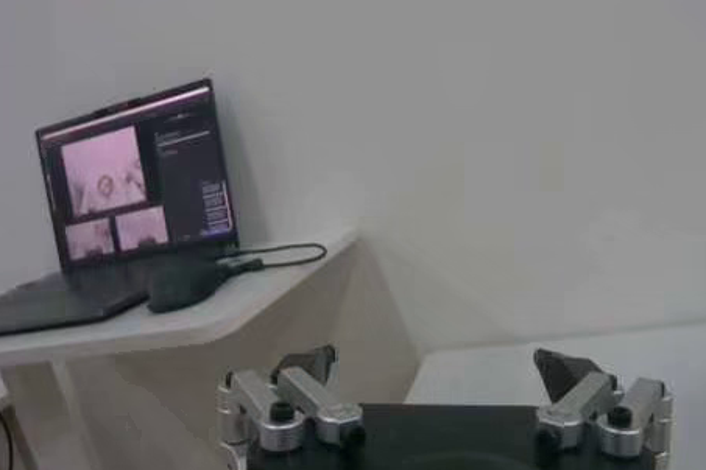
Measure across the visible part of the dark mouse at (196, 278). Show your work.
Physical size ≈ 12.3 cm
Edge pixels: (148, 292), (259, 262)
Size in pixels = √((259 − 148)² + (292 − 262)²) = 115 px
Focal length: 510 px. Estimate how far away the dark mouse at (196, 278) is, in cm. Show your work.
Distance = focal length × physical size ÷ size in pixels = 510 × 12.3 ÷ 115 = 54.5 cm
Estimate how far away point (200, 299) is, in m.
0.52
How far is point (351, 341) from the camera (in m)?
0.80
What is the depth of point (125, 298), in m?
0.57
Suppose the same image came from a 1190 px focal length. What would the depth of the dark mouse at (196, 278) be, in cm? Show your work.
Distance = focal length × physical size ÷ size in pixels = 1190 × 12.3 ÷ 115 = 127.3 cm
